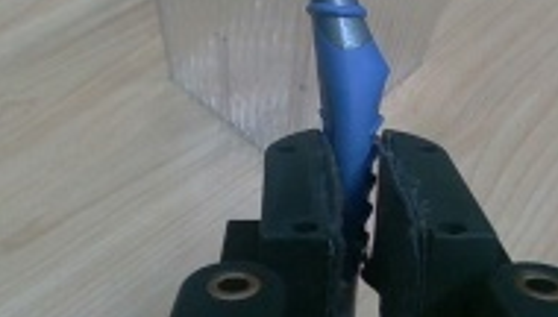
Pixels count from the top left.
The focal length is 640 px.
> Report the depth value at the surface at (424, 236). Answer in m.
The surface at (424, 236) sits about 0.079 meters away.
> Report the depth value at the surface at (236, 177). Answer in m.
The surface at (236, 177) sits about 0.265 meters away.
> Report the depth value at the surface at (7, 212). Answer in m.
The surface at (7, 212) sits about 0.248 meters away.
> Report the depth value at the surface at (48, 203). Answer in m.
The surface at (48, 203) sits about 0.251 meters away.
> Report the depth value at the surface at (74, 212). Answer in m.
The surface at (74, 212) sits about 0.250 meters away.
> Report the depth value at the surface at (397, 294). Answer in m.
The surface at (397, 294) sits about 0.087 meters away.
